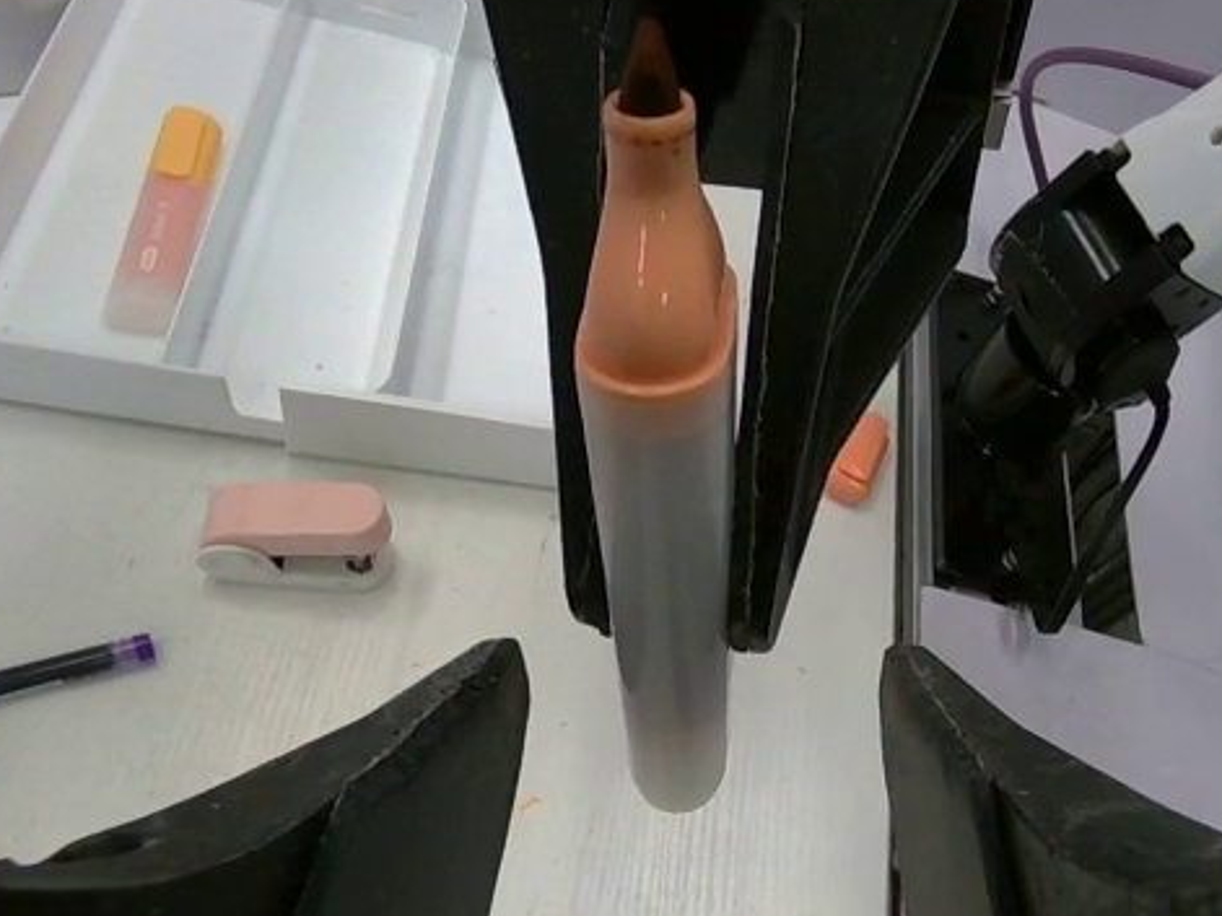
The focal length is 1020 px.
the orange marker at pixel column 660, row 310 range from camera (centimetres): 8.6
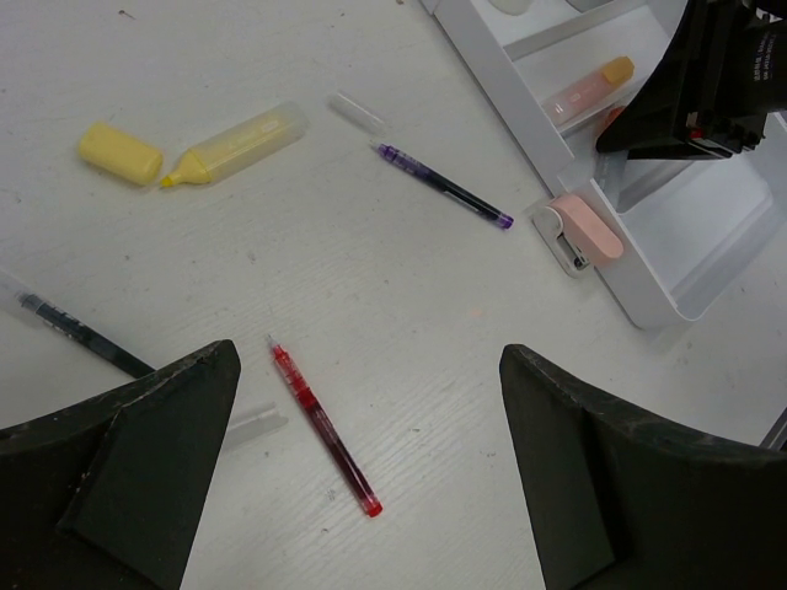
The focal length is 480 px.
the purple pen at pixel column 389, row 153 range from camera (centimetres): 34.6
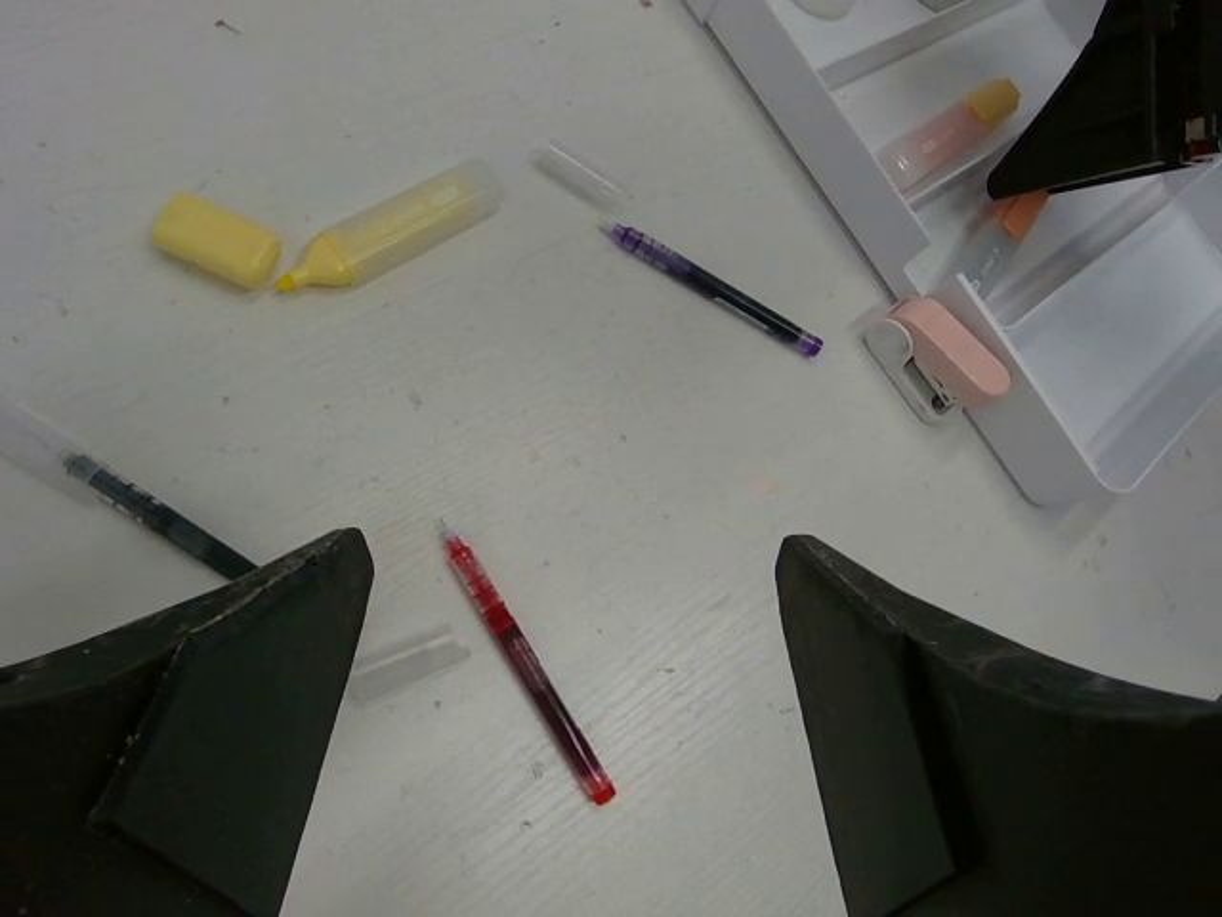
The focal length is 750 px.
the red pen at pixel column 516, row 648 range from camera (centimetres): 28.5
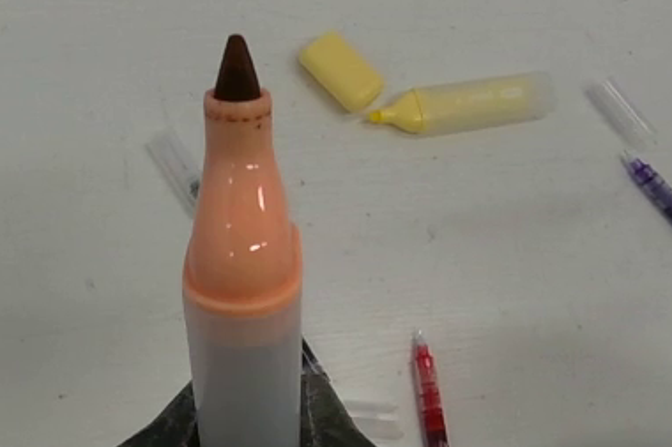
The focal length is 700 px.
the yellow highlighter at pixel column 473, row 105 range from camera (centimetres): 35.7
